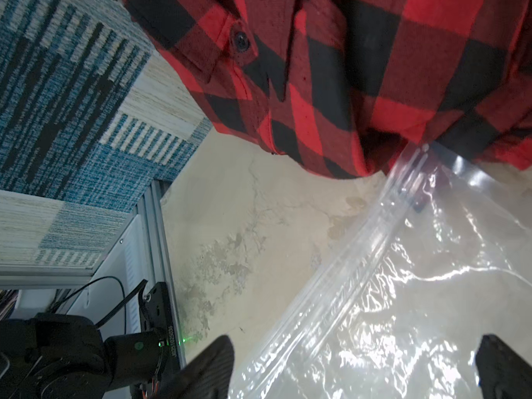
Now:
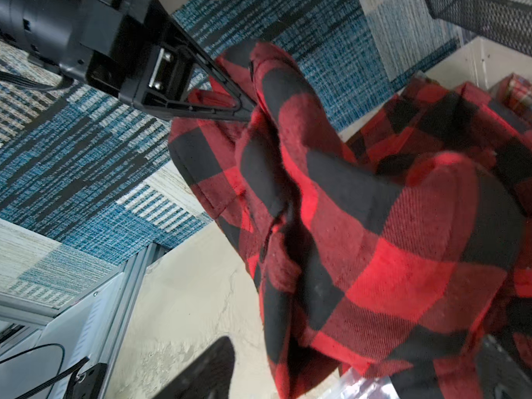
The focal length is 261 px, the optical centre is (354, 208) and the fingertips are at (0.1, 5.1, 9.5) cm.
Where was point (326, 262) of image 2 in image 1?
out of view
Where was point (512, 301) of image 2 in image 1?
out of view
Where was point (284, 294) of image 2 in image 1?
[339, 52]
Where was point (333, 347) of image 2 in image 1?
[393, 110]
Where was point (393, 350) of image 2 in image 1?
[447, 88]
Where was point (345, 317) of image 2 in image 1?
[402, 54]
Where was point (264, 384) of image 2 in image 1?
[318, 225]
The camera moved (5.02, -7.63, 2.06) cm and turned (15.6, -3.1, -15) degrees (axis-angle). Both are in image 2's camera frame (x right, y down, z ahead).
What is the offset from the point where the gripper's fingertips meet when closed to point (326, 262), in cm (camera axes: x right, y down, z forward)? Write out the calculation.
In image 1: out of view, so can't triangulate
Estimated depth ≈ 12.6 cm
Right of the camera ≈ -1.4 cm
Down from the camera ≈ 2.4 cm
Offset = (right, down, depth) - fingertips = (-1.4, 2.4, 12.6) - (0.1, 5.1, 9.5) = (-1.5, -2.7, 3.1) cm
Would the fingertips close on that exact spot? no
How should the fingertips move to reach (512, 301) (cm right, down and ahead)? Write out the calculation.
In image 1: out of view, so can't triangulate
Estimated depth ≈ 15.5 cm
Right of the camera ≈ 9.4 cm
Down from the camera ≈ 5.1 cm
Offset = (right, down, depth) - fingertips = (9.4, 5.1, 15.5) - (0.1, 5.1, 9.5) = (9.3, 0.0, 6.0) cm
Would the fingertips close on that exact spot? no
